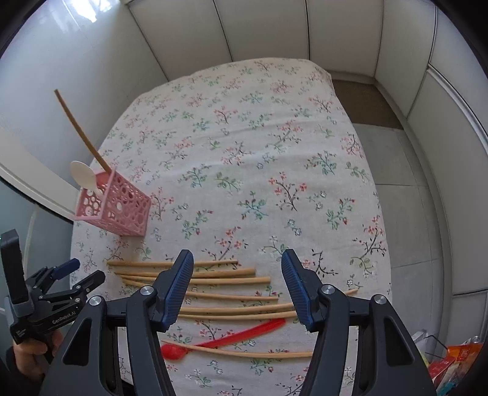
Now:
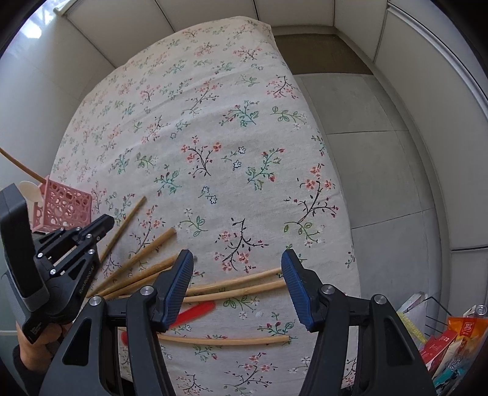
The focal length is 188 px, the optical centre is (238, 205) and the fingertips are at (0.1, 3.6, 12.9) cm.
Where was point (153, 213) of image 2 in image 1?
[235, 234]
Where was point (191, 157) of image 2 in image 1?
[279, 191]
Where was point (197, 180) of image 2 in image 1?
[284, 212]
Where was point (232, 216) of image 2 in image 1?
[313, 248]
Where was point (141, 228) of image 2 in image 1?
[218, 246]
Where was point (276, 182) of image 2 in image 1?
[348, 225]
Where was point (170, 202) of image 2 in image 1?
[255, 227]
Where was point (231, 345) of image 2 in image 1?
[290, 358]
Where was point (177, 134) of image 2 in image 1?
[264, 166]
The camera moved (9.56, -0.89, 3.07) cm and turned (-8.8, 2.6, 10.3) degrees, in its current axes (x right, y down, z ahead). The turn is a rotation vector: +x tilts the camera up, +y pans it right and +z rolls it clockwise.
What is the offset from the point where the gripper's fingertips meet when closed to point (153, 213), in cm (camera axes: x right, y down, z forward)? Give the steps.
In image 1: (235, 234)
Lens distortion: too large to triangulate
Depth by eye: about 22.1 cm
Right of the camera: about -10.7 cm
Down from the camera: about 1.0 cm
From the fingertips = (right, down, depth) - fingertips = (-10.7, 1.0, 22.1) - (0.1, 3.6, 12.9) = (-10.8, -2.6, 9.2) cm
Between the fingers? no
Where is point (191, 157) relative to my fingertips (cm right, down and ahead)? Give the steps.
In image 1: (279, 191)
Lens distortion: small
Corrected for the turn = (279, 191) rotated by (8.8, -2.6, -10.3) degrees = (265, 155)
Parallax in x = 265 - 191 = 74 px
Pixels from centre = 265 - 238 = 27 px
Depth = (focal length * move right - pixels from centre * move ahead) / parallax = (188 * 9.56 - 27 * 3.07) / 74 = (1797.28 - 82.89) / 74 = 1714.39 / 74 = 23.2 cm
Right of the camera: about -6.0 cm
Down from the camera: about -6.2 cm
From the fingertips = (right, down, depth) - fingertips = (-6.0, -6.2, 23.2) - (0.1, 3.6, 12.9) = (-6.1, -9.8, 10.3) cm
Between the fingers? no
